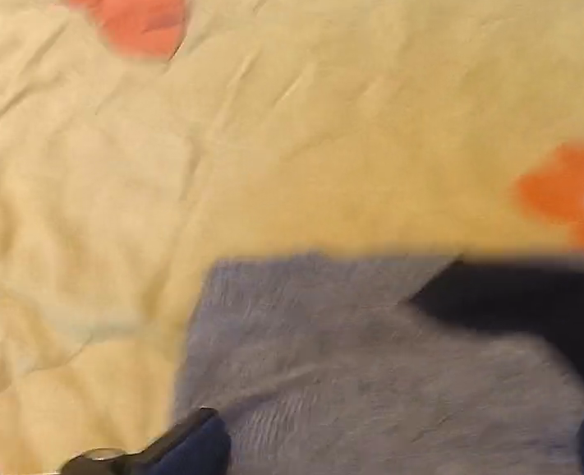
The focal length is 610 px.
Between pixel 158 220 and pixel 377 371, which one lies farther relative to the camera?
pixel 158 220

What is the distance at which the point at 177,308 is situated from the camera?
0.212 meters

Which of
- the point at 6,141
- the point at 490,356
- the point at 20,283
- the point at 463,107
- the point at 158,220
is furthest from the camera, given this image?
the point at 463,107

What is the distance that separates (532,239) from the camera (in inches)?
9.65

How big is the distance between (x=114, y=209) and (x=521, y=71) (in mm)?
256

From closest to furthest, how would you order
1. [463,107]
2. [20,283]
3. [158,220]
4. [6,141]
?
[20,283]
[158,220]
[6,141]
[463,107]

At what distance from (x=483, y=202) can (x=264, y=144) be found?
0.104 m

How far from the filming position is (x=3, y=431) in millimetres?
171

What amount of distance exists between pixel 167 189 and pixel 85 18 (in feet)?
0.612

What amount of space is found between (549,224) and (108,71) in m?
0.246

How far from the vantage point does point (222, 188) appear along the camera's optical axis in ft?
0.867

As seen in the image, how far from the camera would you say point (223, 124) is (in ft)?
0.981

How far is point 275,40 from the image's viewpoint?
0.361 m

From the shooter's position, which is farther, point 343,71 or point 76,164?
point 343,71

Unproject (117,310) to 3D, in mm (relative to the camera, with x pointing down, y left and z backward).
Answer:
(24, 61, -210)

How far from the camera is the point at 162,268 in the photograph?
22.7 cm

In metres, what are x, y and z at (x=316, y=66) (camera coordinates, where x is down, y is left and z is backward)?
(-0.096, -0.012, -0.342)

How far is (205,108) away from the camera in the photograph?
0.308 m

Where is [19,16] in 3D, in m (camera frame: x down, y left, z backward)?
(-0.151, 0.193, -0.378)

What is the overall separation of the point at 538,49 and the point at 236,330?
0.309 m

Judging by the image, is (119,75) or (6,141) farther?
(119,75)

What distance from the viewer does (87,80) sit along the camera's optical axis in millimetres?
324

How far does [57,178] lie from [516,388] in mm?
210
